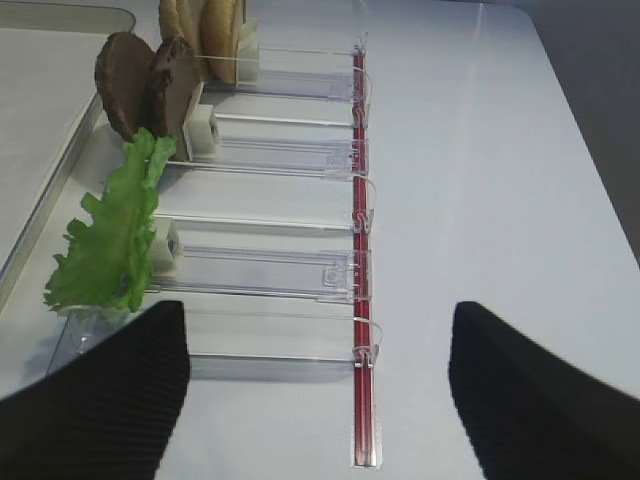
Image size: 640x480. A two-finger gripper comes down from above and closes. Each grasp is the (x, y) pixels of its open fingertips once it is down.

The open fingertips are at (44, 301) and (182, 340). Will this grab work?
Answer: No

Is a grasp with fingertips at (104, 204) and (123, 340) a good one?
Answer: No

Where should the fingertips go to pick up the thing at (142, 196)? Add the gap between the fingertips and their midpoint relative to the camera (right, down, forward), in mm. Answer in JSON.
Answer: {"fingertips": [[65, 221], [198, 253]], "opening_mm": 72, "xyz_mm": [-98, 6, 251]}

